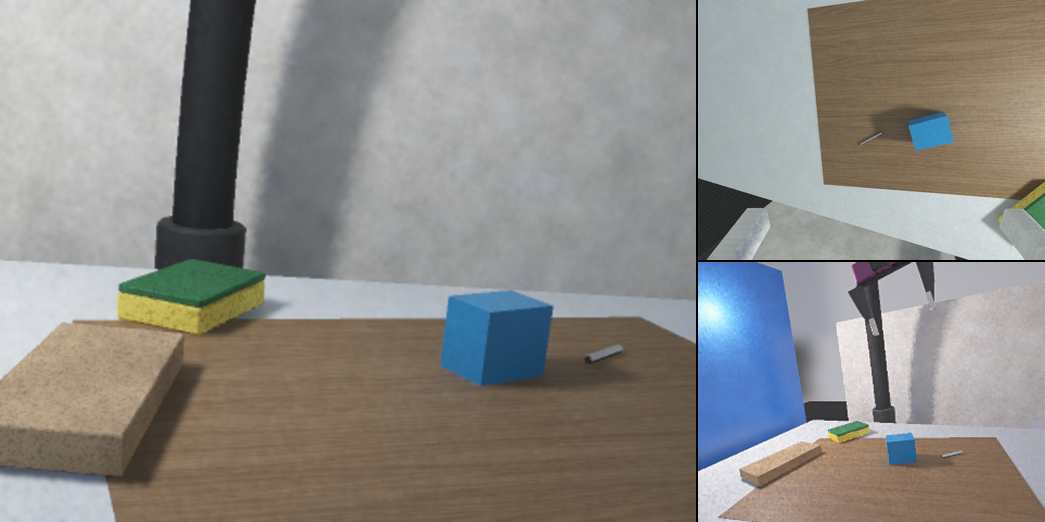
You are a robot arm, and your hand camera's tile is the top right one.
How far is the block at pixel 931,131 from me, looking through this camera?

309 mm

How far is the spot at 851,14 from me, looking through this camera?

348 mm

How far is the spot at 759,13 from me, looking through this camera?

386 mm

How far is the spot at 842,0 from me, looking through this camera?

347 mm

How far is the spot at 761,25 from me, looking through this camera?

390 mm

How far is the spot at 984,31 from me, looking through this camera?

309 mm

